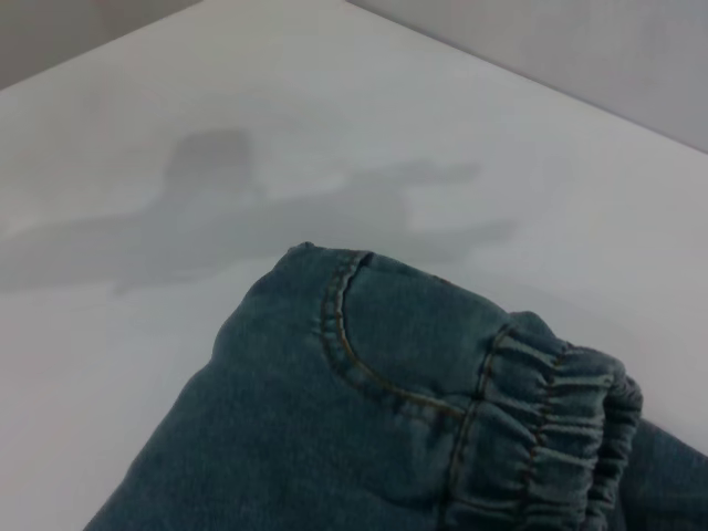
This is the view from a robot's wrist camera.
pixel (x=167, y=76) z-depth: 0.537 m.
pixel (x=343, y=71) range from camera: 0.498 m.
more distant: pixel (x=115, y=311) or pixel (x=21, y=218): Pixel (x=21, y=218).
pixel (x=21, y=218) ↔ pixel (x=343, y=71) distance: 0.242 m.
